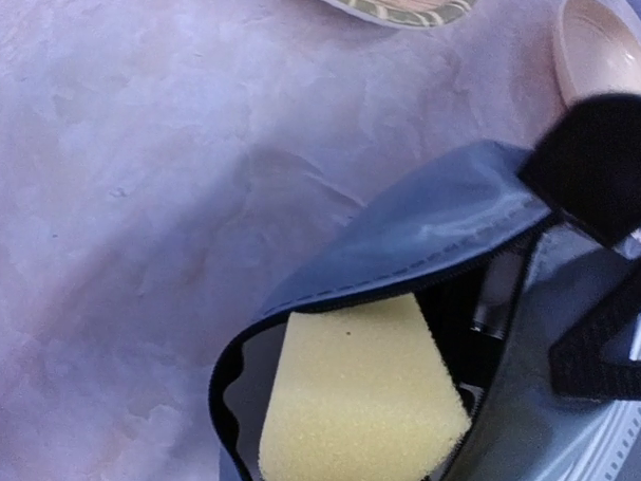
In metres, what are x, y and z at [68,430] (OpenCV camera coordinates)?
(-0.116, 0.086, 0.128)

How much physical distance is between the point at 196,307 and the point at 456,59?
196 millimetres

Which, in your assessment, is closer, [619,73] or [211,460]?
[211,460]

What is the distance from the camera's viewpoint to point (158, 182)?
5.87 inches

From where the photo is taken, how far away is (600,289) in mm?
88

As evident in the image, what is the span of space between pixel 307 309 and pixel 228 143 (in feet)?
0.341

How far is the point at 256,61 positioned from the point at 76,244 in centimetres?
11.7

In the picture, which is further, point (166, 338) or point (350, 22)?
point (350, 22)

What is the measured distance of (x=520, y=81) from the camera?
209 mm

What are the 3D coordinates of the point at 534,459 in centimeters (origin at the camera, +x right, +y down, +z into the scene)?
(6.4, 6.5, 8.6)

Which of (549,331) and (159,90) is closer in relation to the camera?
(549,331)

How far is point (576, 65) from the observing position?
22.2 cm

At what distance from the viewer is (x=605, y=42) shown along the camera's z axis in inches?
9.43

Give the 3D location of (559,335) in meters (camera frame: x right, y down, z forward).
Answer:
(0.071, 0.028, 0.093)

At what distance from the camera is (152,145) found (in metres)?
0.149

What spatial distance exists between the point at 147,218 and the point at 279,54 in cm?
10.0

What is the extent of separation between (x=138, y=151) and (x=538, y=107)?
240mm

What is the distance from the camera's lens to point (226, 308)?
0.152 metres

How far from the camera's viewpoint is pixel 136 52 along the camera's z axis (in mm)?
150

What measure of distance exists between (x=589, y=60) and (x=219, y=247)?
0.318 meters

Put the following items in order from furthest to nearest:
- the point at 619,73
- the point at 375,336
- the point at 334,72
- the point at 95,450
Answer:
the point at 619,73 > the point at 334,72 > the point at 95,450 > the point at 375,336

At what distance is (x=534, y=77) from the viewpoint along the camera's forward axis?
0.214 metres

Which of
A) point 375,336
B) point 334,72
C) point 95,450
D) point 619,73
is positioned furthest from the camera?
point 619,73
